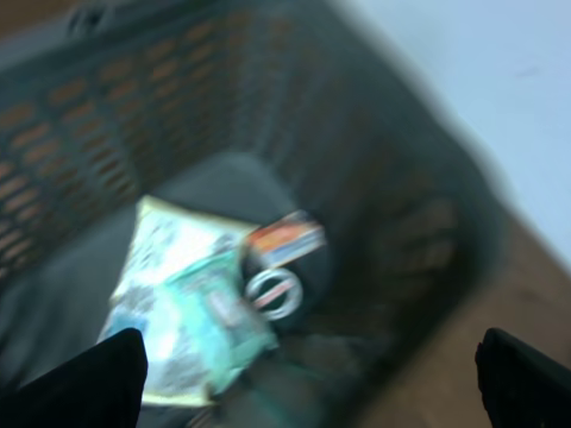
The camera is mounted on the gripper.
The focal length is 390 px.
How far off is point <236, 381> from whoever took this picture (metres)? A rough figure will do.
0.38
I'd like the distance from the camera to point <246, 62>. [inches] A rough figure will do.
15
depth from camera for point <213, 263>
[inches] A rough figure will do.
17
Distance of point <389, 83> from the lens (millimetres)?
307
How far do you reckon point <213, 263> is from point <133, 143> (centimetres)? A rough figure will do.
15
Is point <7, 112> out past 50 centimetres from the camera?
Nope
